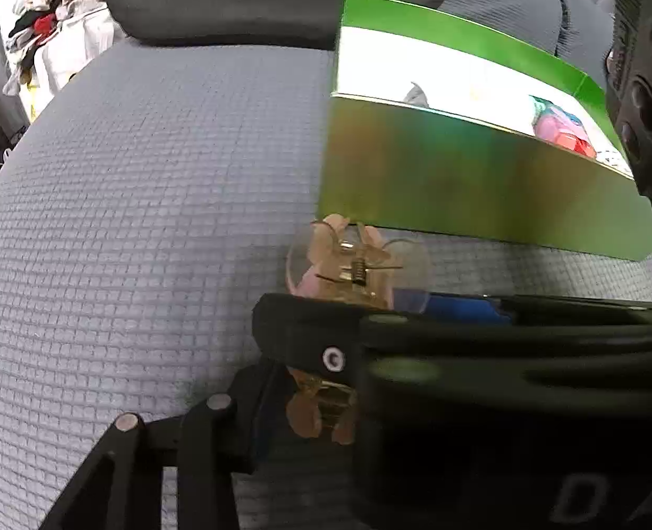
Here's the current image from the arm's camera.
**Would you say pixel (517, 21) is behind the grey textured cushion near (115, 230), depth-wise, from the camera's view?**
yes

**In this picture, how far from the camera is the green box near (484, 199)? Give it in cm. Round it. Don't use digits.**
thirteen centimetres

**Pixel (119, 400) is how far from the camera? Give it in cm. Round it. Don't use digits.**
ten centimetres

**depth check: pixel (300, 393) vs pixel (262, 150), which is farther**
pixel (262, 150)

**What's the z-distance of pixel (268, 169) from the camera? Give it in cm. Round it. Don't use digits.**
sixteen centimetres

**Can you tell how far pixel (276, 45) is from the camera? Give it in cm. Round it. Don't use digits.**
twenty-six centimetres

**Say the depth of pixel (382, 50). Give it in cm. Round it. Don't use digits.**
twenty-three centimetres

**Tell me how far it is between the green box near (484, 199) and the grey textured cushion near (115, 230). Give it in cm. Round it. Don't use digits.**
seventeen centimetres

